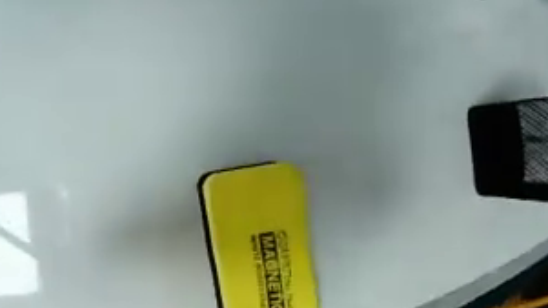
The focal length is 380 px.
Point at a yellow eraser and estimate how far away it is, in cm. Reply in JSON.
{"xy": [253, 203], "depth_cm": 18.3}
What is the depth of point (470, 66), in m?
0.265
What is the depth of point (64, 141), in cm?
18.0
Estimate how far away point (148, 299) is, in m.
0.193
